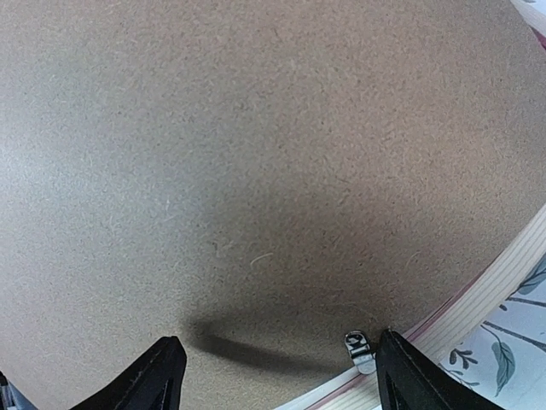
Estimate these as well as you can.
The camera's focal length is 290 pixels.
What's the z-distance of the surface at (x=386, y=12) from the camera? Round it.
8 cm

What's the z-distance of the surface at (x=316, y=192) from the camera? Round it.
9 cm

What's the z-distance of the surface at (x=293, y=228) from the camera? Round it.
10 cm

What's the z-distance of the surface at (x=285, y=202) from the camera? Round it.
9 cm

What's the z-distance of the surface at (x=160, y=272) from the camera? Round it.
10 cm

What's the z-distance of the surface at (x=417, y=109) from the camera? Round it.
9 cm

